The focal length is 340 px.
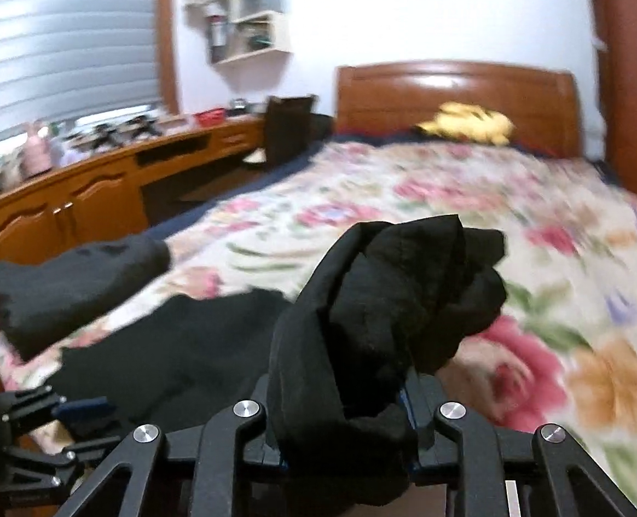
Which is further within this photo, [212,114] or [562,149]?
[212,114]

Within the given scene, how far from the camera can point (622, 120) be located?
0.938m

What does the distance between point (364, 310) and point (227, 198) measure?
3.401 feet

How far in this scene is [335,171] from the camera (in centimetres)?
129.6

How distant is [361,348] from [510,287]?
1.490 ft

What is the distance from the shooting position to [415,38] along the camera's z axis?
162.9 centimetres

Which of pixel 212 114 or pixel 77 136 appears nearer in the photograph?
pixel 77 136

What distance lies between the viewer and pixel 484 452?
57 millimetres

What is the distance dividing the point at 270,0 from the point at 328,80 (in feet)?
2.312

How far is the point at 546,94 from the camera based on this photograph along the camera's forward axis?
136.6 centimetres

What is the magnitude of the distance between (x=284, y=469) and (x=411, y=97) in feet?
6.466

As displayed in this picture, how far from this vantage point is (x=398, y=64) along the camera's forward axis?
1704mm

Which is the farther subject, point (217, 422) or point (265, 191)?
point (265, 191)

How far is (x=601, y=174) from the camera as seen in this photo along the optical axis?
1.027 m

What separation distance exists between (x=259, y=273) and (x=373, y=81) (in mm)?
1661

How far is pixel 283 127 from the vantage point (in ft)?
4.725

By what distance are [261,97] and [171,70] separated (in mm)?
679

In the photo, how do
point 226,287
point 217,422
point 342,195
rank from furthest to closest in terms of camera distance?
point 342,195 > point 226,287 > point 217,422

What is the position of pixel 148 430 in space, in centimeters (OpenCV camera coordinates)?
(-4.3, 4.2, 6.8)

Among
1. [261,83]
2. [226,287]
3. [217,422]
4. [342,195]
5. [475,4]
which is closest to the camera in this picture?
[217,422]

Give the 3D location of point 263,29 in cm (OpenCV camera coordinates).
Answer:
(-38.5, -146.6, 180.5)

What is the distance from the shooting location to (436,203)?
85.9 cm

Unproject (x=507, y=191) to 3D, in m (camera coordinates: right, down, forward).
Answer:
(0.585, -0.212, 0.924)
